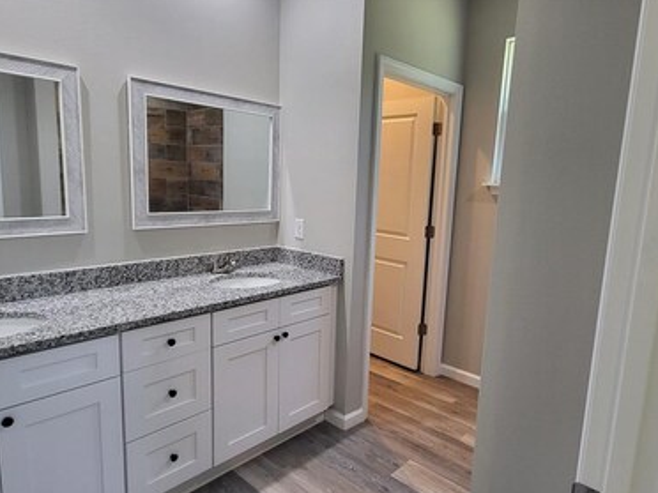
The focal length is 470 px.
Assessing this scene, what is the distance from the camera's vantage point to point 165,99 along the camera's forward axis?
2236 mm

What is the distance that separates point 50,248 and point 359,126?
4.88 feet

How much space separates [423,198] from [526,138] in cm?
239

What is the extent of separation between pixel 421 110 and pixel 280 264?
1.38 meters

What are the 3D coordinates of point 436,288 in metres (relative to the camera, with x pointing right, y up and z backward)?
(0.73, -0.29, -3.17)

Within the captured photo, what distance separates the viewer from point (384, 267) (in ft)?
11.2

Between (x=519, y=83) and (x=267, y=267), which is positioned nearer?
(x=519, y=83)

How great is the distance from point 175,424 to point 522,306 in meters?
1.55

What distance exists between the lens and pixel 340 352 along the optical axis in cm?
255

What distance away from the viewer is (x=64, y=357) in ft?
4.96

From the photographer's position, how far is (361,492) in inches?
80.7

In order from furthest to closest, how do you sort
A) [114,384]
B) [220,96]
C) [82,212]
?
[220,96]
[82,212]
[114,384]

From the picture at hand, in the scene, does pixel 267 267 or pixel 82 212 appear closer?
pixel 82 212

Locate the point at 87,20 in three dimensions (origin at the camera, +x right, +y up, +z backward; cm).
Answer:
(-99, 93, -194)

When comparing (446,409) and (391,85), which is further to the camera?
(391,85)

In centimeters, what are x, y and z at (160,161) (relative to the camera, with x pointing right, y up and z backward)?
(-82, 41, -228)

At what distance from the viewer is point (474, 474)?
93 centimetres

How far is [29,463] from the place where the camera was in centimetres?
148

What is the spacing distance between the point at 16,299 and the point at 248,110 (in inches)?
55.8

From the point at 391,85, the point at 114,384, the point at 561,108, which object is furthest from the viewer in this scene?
the point at 391,85

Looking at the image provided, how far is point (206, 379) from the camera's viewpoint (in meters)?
1.94

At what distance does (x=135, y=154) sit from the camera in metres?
2.16

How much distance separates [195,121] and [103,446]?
4.99 feet
